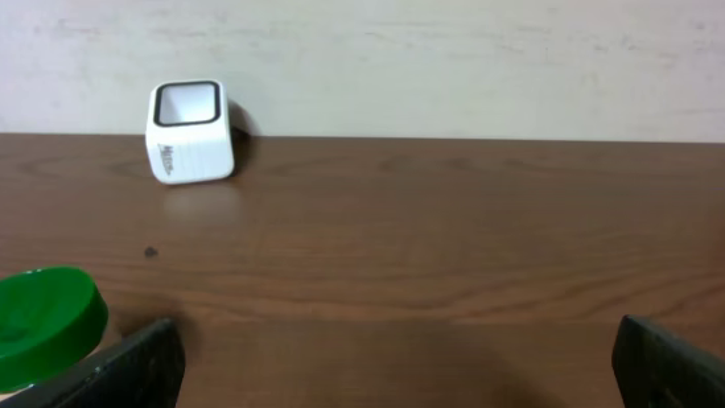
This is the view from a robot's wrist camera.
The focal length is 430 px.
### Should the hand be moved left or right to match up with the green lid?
left

